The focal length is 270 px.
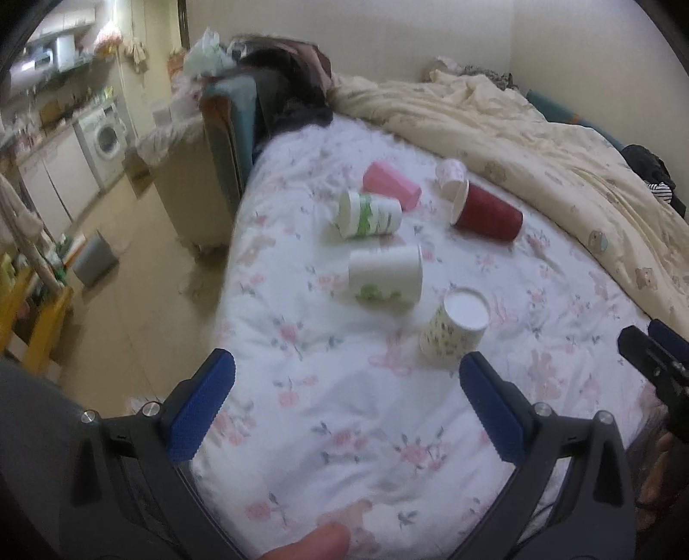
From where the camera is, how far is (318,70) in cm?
96.6

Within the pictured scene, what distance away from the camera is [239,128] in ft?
1.469

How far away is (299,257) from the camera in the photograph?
0.363 m

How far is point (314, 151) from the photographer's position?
0.595m

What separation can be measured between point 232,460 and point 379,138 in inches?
30.17

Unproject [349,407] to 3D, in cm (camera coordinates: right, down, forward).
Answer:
(0.3, 12.7, 23.5)

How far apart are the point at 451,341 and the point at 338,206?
312 mm

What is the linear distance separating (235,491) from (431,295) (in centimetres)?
31.8

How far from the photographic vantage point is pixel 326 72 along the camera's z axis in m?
0.990

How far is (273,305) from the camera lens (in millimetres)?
305

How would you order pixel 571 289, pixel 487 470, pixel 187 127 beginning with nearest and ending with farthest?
pixel 487 470 < pixel 571 289 < pixel 187 127

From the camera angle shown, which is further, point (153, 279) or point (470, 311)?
point (153, 279)

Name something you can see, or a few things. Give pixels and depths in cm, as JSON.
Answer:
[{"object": "patterned paper cup", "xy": [454, 332], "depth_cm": 23.6}]

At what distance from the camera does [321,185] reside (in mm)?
508

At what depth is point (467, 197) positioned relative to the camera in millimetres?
386

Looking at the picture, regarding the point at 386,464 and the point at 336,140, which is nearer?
the point at 386,464

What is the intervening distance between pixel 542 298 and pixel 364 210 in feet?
1.026

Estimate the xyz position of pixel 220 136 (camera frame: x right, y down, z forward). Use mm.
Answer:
(-254, -282, 439)
